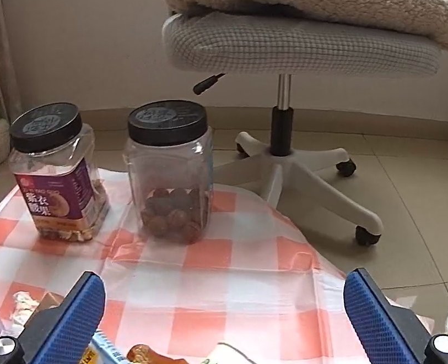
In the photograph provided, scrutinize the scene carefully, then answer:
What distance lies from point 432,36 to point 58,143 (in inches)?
23.21

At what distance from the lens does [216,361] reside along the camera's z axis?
9.73 inches

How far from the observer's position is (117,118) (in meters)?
1.292

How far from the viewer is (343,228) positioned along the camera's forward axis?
2.722 ft

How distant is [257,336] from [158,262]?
0.493 ft

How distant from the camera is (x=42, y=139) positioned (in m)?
0.338

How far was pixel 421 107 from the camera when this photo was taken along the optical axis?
1.207 meters

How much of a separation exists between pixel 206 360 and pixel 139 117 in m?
0.268

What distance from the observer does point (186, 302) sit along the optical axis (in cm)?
35.1

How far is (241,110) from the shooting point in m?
1.271

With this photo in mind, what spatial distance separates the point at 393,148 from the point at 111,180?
106.6cm

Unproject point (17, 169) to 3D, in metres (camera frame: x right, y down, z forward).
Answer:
(-0.250, -0.016, 0.358)

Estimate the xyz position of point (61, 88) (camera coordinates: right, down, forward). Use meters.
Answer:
(-0.652, -0.379, 1.218)

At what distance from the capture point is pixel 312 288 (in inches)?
13.92

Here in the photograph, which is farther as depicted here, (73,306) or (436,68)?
(436,68)

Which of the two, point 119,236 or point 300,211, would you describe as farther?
point 300,211

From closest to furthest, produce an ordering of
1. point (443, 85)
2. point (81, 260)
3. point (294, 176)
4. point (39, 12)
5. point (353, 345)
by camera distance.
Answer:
1. point (353, 345)
2. point (81, 260)
3. point (294, 176)
4. point (39, 12)
5. point (443, 85)
